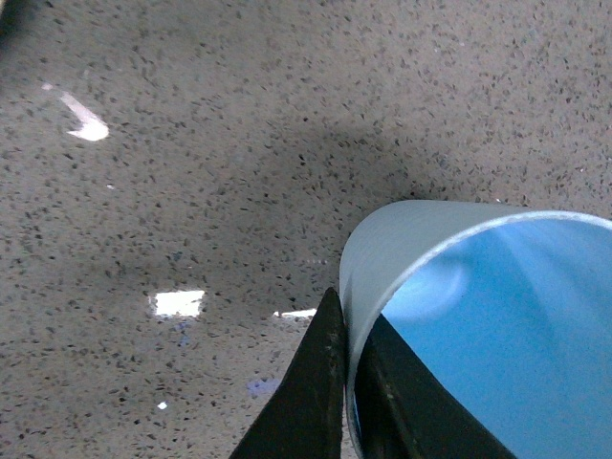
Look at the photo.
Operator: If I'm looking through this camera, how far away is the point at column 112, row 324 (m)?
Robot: 0.150
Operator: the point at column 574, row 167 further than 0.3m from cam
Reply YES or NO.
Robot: NO
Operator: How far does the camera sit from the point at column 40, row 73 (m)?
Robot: 0.138
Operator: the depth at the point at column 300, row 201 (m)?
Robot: 0.160
